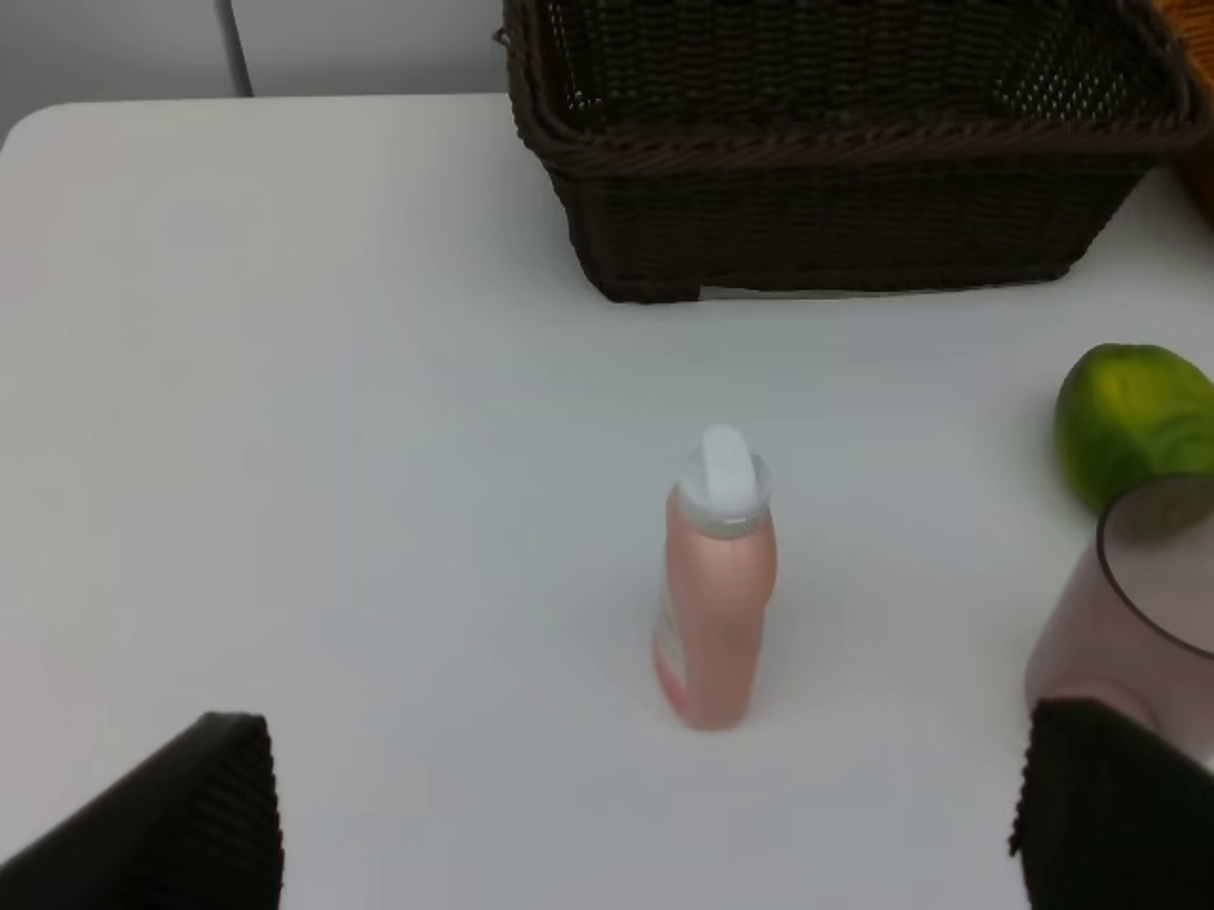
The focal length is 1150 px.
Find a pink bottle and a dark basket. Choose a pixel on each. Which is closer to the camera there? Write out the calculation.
Pink bottle: at (721, 596), depth: about 34.2 cm
Dark basket: at (835, 228), depth: about 49.7 cm
Comparison: 34.2 < 49.7
Closer: pink bottle
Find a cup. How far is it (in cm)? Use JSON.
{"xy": [1129, 607], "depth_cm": 32.9}
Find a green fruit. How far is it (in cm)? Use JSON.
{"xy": [1137, 421], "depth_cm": 43.4}
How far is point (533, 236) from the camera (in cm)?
56.7
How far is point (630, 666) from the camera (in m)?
0.418
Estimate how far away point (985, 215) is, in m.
0.497
